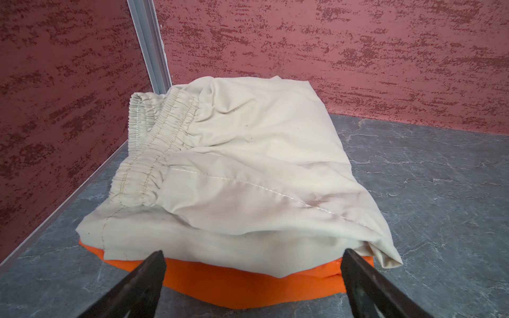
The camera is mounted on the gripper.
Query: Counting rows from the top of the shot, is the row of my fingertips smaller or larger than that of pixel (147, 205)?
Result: larger
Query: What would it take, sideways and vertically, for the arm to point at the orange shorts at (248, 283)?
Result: 0 inches left, then 3 inches down
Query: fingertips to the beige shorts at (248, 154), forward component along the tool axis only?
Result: 5 inches
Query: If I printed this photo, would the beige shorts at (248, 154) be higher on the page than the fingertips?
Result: yes
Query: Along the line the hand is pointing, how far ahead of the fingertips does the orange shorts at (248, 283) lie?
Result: 1 inch
